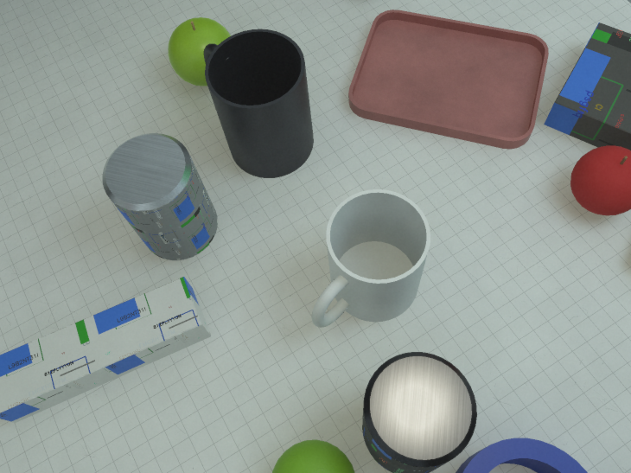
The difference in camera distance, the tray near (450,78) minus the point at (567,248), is 87 millimetres.
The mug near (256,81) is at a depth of 591 millimetres.
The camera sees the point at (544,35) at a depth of 654 millimetres.
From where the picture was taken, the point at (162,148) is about 490 millimetres away.
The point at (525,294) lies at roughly 532 millimetres from the camera.
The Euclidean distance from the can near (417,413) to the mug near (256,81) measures 360 millimetres.
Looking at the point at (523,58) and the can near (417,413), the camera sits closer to the can near (417,413).
